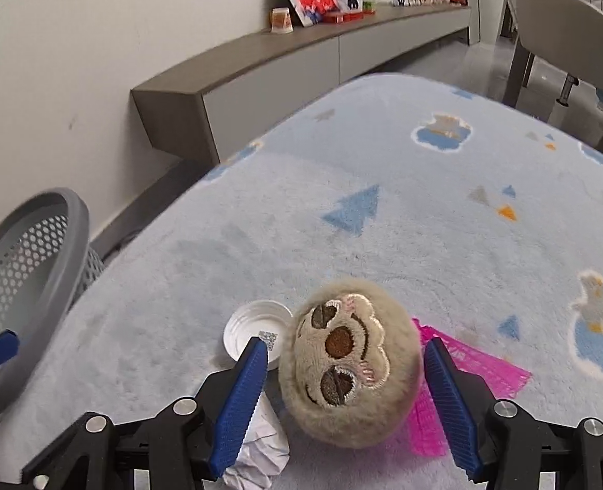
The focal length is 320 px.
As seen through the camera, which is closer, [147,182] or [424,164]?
[424,164]

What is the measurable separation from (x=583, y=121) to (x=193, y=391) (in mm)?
2387

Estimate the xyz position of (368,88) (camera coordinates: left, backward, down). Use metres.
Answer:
(-0.081, -0.376, -0.207)

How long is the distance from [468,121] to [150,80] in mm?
805

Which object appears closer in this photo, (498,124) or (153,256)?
(153,256)

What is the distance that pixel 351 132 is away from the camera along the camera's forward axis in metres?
0.303

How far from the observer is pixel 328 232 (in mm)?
221

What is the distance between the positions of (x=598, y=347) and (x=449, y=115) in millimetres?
289

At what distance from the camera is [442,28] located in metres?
1.534

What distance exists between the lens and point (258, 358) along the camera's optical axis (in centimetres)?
10.8

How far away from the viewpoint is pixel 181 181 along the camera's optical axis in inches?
39.42

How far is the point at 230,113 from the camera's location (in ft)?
2.238

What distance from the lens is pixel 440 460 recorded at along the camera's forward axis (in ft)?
0.390

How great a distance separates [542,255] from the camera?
7.37 inches

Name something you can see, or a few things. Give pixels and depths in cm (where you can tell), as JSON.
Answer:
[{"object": "chair", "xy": [571, 42], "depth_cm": 46.3}, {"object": "light blue patterned table cover", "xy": [447, 228], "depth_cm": 21.3}, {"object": "round beige plush sloth ball", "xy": [351, 374], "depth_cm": 11.1}, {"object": "white cap", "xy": [253, 327], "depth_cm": 17.6}, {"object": "pink mesh cone", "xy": [496, 372]}, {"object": "crumpled paper ball", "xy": [256, 458], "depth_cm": 11.4}]

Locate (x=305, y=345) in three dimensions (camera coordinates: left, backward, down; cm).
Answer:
(-0.1, -13.0, 4.2)

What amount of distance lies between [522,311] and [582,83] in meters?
3.464

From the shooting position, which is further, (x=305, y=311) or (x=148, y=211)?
(x=148, y=211)
